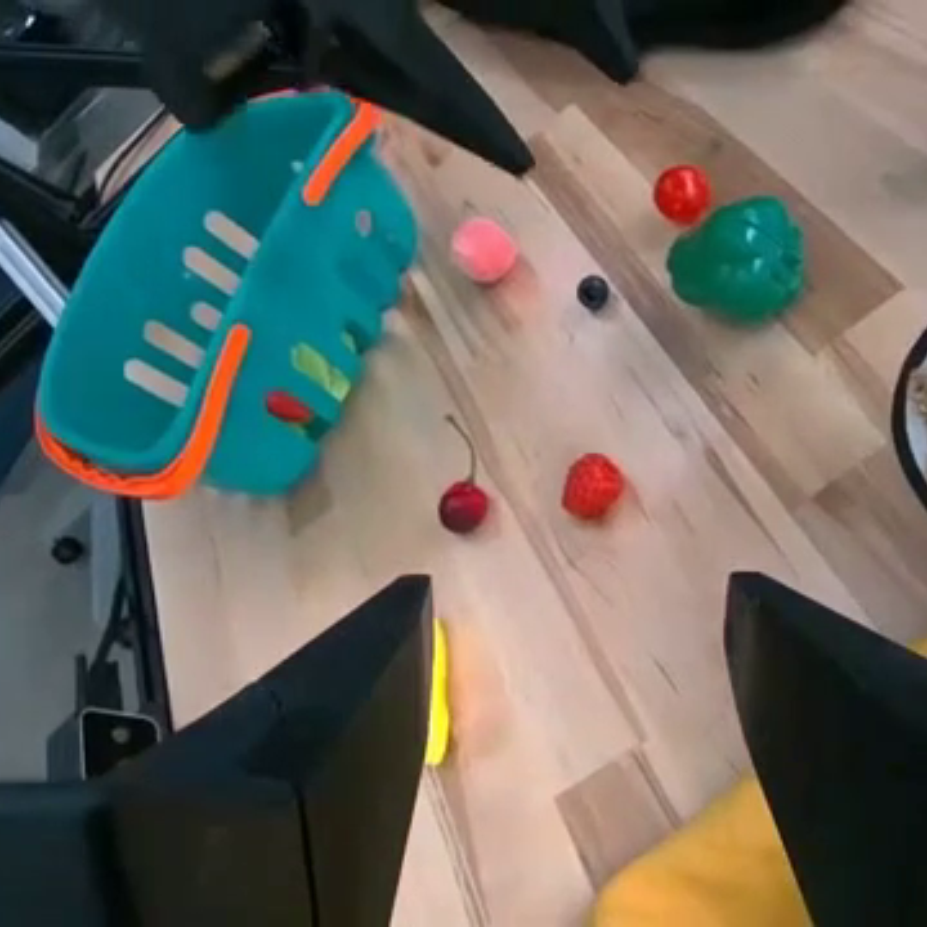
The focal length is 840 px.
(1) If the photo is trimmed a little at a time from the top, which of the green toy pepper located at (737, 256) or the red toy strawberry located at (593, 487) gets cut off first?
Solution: the green toy pepper
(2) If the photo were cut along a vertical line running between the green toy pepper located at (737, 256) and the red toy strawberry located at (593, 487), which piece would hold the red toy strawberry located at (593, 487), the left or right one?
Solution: left
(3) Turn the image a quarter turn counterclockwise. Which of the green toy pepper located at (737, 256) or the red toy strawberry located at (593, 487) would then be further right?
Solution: the red toy strawberry
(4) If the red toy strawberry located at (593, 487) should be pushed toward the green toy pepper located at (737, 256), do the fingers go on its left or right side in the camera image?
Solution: left
